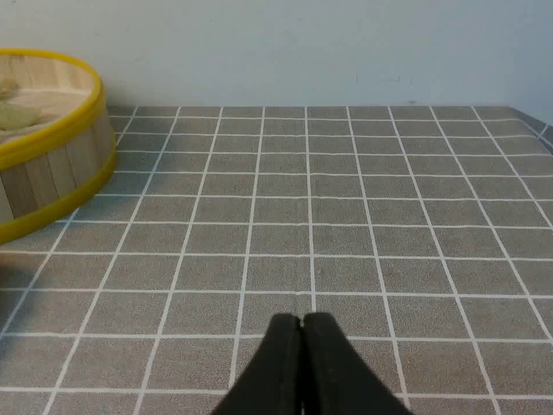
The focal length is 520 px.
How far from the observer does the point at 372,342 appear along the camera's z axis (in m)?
0.31

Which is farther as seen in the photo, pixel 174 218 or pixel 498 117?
pixel 498 117

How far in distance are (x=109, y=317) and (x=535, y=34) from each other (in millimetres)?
509

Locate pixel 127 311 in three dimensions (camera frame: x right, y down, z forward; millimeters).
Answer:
(-94, 66, 332)

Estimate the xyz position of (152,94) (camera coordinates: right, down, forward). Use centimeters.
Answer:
(-14.0, -12.7, 59.8)

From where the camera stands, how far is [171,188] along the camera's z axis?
0.45 meters

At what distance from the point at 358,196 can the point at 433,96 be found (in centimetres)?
22.6

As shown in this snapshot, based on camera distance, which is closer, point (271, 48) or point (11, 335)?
point (11, 335)

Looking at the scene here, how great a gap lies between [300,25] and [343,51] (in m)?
0.05

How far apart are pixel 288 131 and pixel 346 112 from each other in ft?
0.27

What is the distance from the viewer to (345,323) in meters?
0.32

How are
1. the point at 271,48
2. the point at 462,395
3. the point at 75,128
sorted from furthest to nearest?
the point at 271,48
the point at 75,128
the point at 462,395

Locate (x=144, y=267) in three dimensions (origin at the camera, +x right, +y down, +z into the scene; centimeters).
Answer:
(-9.2, 4.2, 36.6)

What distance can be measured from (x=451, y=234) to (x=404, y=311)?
9.5 cm

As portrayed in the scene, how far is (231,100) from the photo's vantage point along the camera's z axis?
601 millimetres

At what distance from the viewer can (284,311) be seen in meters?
0.33

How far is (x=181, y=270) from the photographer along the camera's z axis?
363 millimetres

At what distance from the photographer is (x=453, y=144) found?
519 mm

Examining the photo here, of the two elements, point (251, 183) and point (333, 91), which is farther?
point (333, 91)

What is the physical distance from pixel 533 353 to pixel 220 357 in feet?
0.59

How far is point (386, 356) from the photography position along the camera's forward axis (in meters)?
0.30

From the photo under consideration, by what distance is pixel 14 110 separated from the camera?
481mm

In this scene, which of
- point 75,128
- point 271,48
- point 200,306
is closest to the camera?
point 200,306
